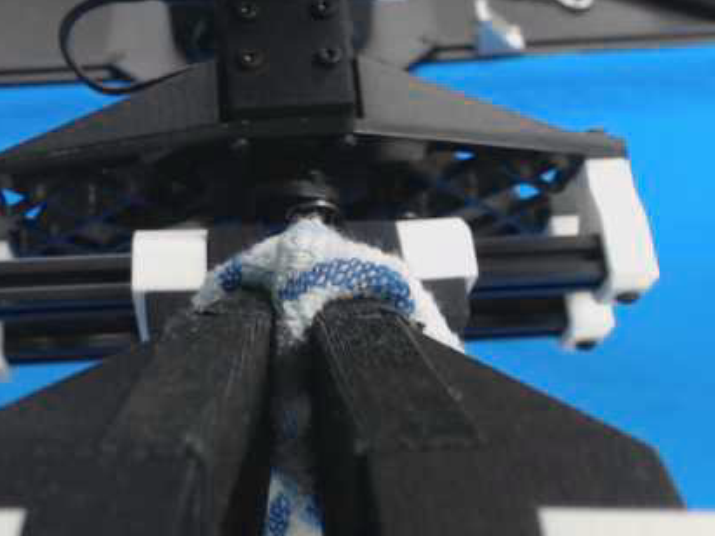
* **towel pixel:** (307,274)
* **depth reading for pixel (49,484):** 7.8 centimetres.
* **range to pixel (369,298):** 14.2 centimetres.
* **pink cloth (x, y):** Pink cloth not found.
